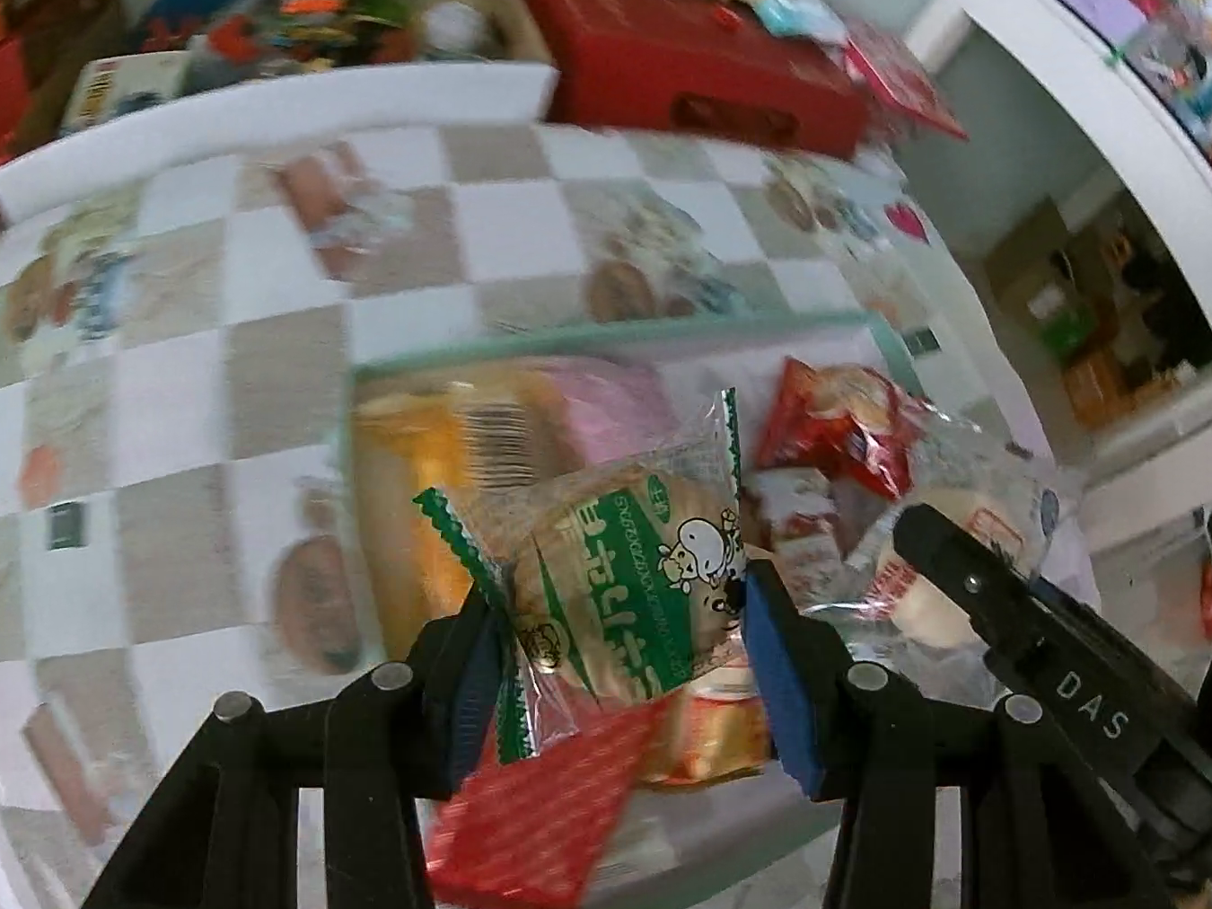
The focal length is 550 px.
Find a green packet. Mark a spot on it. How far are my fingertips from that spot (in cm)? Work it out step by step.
Where the fingertips would meet: pixel (622, 576), depth ≈ 13.1 cm
Green packet: pixel (608, 566), depth ≈ 11.2 cm
Ahead = object depth - fingertip depth = 11.2 - 13.1 = -1.9 cm
Right of the fingertips ≈ -0.3 cm
Down from the fingertips ≈ -0.7 cm
Distance = √(ahead² + right² + down²) = √((-1.9)² + (-0.3)² + (-0.7)²) = 2.0 cm
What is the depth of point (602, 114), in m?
0.378
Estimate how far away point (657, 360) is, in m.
0.260
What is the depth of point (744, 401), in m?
0.271
